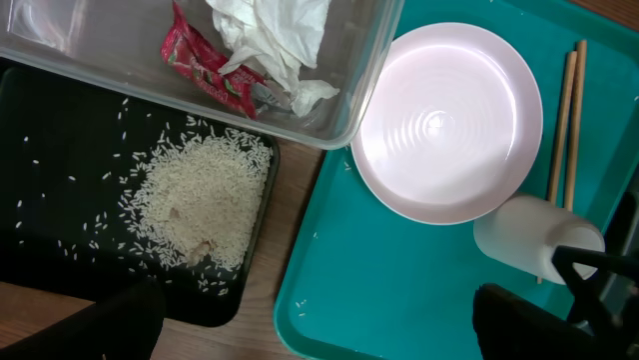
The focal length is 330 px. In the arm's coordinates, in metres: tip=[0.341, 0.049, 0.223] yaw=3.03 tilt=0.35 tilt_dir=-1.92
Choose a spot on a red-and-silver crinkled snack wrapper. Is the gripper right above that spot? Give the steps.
Red-and-silver crinkled snack wrapper: at (190, 54)
Where the gripper would land: (300, 188)
Offset right in the picture ≈ -0.086 m
Offset up in the picture ≈ 0.112 m
Picture right, in the arm's axes = (cos(yaw), sin(yaw)) = (cos(3.03), sin(3.03)) = (-0.994, 0.111)
Picture up, in the arm's axes = (-sin(yaw), cos(yaw)) = (-0.111, -0.994)
Move = offset right × picture right + offset up × picture up = -0.086 × (-0.994, 0.111) + 0.112 × (-0.111, -0.994) = (0.073, -0.121) m
Goal = tip + move = (0.341, 0.049) + (0.073, -0.121) = (0.414, -0.072) m
Distance to move = √(0.073² + (-0.121)²) = 0.141 m
Lined up (within 0.02 m)? 0.141 ≥ 0.02, so no
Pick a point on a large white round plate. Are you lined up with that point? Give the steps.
Large white round plate: at (446, 140)
Where the gripper would land: (300, 188)
Offset right in the picture ≈ 0.145 m
Offset up in the picture ≈ 0.049 m
Picture right, in the arm's axes = (cos(yaw), sin(yaw)) = (cos(3.03), sin(3.03)) = (-0.994, 0.111)
Picture up, in the arm's axes = (-sin(yaw), cos(yaw)) = (-0.111, -0.994)
Move = offset right × picture right + offset up × picture up = 0.145 × (-0.994, 0.111) + 0.049 × (-0.111, -0.994) = (-0.150, -0.033) m
Goal = tip + move = (0.341, 0.049) + (-0.150, -0.033) = (0.191, 0.016) m
Distance to move = √((-0.150)² + (-0.033)²) = 0.154 m
Lined up (within 0.02 m)? 0.154 ≥ 0.02, so no
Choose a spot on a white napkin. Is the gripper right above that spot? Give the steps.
White napkin: at (272, 29)
Where the gripper would land: (300, 188)
Offset right in the picture ≈ -0.023 m
Offset up in the picture ≈ 0.131 m
Picture right, in the arm's axes = (cos(yaw), sin(yaw)) = (cos(3.03), sin(3.03)) = (-0.994, 0.111)
Picture up, in the arm's axes = (-sin(yaw), cos(yaw)) = (-0.111, -0.994)
Move = offset right × picture right + offset up × picture up = -0.023 × (-0.994, 0.111) + 0.131 × (-0.111, -0.994) = (0.008, -0.133) m
Goal = tip + move = (0.341, 0.049) + (0.008, -0.133) = (0.349, -0.084) m
Distance to move = √(0.008² + (-0.133)²) = 0.133 m
Lined up (within 0.02 m)? 0.133 ≥ 0.02, so no
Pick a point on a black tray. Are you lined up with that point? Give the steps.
Black tray: at (61, 111)
Where the gripper would land: (300, 188)
Offset right in the picture ≈ -0.217 m
Offset up in the picture ≈ 0.072 m
Picture right, in the arm's axes = (cos(yaw), sin(yaw)) = (cos(3.03), sin(3.03)) = (-0.994, 0.111)
Picture up, in the arm's axes = (-sin(yaw), cos(yaw)) = (-0.111, -0.994)
Move = offset right × picture right + offset up × picture up = -0.217 × (-0.994, 0.111) + 0.072 × (-0.111, -0.994) = (0.208, -0.096) m
Goal = tip + move = (0.341, 0.049) + (0.208, -0.096) = (0.549, -0.047) m
Distance to move = √(0.208² + (-0.096)²) = 0.229 m
Lined up (within 0.02 m)? 0.229 ≥ 0.02, so no
